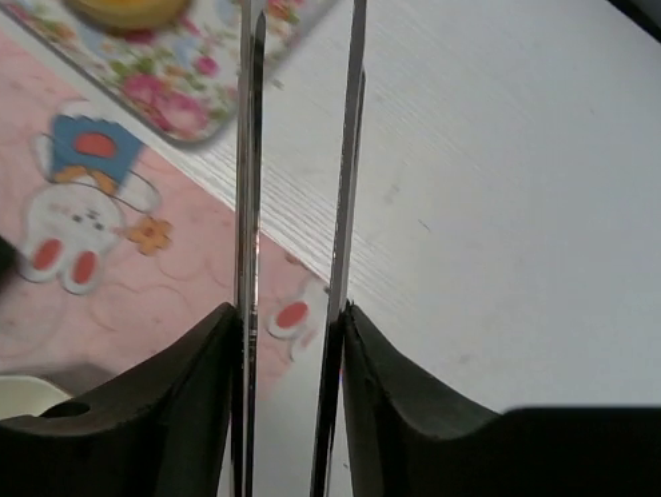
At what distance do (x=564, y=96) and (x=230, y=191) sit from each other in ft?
0.85

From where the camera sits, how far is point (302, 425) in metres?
0.35

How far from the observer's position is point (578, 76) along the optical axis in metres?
0.40

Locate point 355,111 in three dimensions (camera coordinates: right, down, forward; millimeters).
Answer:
(18, -98, 376)

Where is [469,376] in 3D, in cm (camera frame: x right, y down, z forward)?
(9.7, 8.9, 36.8)

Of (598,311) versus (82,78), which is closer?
(82,78)

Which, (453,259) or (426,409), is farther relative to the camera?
(453,259)

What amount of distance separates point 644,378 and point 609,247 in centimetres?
9.9

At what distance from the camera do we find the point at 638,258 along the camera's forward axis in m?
0.40

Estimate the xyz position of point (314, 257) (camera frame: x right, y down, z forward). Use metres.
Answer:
(-0.011, 0.006, 0.362)

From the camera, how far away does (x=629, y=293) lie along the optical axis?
391mm

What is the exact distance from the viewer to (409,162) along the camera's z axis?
379mm

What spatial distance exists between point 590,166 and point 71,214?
374 mm

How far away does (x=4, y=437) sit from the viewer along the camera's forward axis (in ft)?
0.13

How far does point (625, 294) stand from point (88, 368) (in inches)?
15.03

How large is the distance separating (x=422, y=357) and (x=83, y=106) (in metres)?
0.29

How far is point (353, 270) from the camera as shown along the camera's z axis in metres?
0.36

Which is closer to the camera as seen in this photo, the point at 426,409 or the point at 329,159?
the point at 426,409

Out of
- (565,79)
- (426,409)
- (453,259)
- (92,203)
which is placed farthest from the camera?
(565,79)

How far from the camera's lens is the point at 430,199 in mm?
378

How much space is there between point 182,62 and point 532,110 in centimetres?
25.7

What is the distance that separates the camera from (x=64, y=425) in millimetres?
63

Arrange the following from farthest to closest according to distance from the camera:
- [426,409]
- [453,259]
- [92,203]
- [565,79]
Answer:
[565,79] → [453,259] → [92,203] → [426,409]
